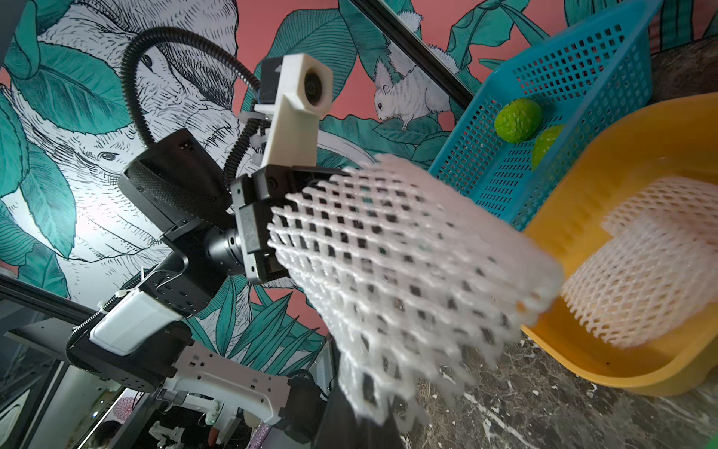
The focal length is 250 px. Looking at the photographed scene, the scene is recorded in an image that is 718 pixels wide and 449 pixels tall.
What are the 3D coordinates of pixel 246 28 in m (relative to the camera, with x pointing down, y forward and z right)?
(-0.442, 0.588, -0.255)

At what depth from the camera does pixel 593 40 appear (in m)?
0.335

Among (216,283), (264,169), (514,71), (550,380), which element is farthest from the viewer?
(514,71)

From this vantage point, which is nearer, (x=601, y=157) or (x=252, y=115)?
(x=252, y=115)

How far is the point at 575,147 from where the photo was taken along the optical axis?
0.292 meters

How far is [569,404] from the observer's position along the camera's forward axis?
247mm

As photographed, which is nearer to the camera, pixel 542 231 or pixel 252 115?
pixel 252 115

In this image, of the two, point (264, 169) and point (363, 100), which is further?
point (363, 100)

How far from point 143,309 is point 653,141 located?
0.571 meters

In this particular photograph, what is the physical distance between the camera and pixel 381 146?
707 millimetres

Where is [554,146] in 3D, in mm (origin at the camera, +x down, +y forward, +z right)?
(-86, 276, 219)

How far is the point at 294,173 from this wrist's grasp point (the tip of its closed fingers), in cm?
11.7

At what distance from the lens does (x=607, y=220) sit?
0.870 feet

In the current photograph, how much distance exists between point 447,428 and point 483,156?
0.448 m

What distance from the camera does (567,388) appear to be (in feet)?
0.833

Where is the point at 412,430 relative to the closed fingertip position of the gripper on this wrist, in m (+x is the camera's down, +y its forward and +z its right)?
(0.232, 0.287, 0.086)

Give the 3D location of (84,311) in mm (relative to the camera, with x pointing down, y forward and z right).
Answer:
(191, 641, -692)

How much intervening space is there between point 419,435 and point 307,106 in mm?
427

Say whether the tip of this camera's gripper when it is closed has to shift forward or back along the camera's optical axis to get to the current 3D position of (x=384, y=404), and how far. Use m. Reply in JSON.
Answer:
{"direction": "back", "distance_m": 0.027}

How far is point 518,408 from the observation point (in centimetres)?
28.1

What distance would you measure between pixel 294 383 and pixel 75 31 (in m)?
0.826

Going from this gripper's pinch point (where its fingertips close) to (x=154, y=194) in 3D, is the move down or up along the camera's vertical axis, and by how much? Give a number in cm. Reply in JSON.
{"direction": "up", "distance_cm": 7.5}

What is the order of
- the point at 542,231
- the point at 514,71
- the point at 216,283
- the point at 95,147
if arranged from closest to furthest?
the point at 216,283, the point at 542,231, the point at 514,71, the point at 95,147

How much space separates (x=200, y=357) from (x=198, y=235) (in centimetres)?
29.8

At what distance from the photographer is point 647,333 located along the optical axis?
19.9 cm

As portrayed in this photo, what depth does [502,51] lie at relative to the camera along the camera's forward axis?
515 mm

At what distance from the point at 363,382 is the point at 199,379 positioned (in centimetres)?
46.4
